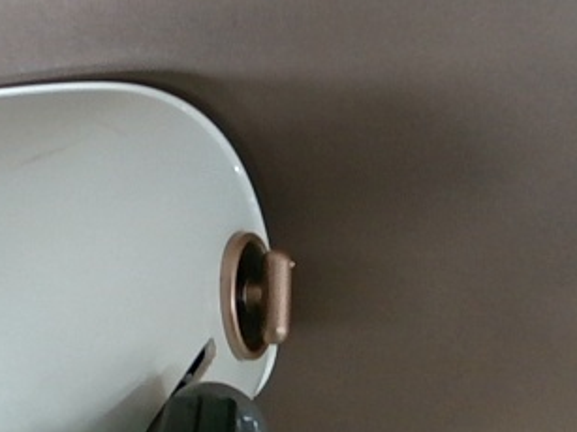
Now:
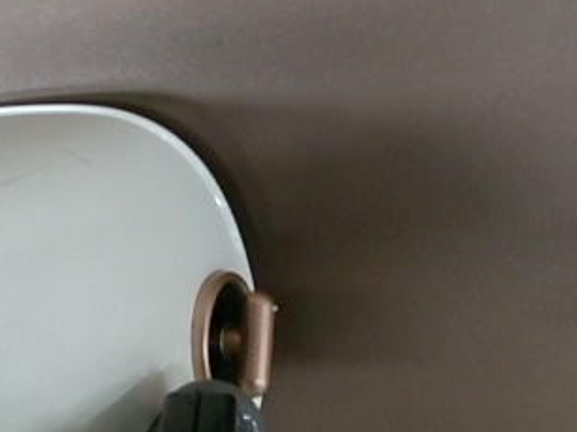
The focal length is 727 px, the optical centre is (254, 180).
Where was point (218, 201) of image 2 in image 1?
[237, 169]
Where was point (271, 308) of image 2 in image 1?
[288, 264]
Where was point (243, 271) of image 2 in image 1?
[260, 232]
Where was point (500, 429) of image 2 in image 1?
[494, 371]
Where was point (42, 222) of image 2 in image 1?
[92, 186]
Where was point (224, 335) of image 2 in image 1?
[247, 289]
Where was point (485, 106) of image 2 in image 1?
[479, 78]
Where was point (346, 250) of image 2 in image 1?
[353, 212]
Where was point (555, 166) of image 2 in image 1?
[542, 131]
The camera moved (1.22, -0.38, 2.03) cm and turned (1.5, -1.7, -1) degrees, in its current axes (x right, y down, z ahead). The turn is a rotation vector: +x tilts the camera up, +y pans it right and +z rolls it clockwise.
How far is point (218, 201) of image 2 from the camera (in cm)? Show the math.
Same point in image 1: (237, 169)
Lens distortion: small
With the camera's turn undone = (237, 169) rotated by (-1.5, 1.7, 1) degrees = (259, 188)
Disparity in x = 259 - 218 = 41 px
Pixels from centre = 259 - 254 = 5 px
Depth = (focal length * move right - pixels from centre * move ahead) / disparity = (727 * 1.22 - 5 * 2.03) / 41 = (886.94 - 10.15) / 41 = 876.79 / 41 = 21.4 cm
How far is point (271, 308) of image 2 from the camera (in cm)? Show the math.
Same point in image 1: (288, 264)
Lens distortion: small
With the camera's turn undone = (288, 264) rotated by (-1.5, 1.7, 1) degrees = (308, 284)
Disparity in x = 308 - 271 = 37 px
Pixels from centre = 308 - 254 = 54 px
Depth = (focal length * move right - pixels from centre * move ahead) / disparity = (727 * 1.22 - 54 * 2.03) / 37 = (886.94 - 109.62) / 37 = 777.32 / 37 = 21.0 cm
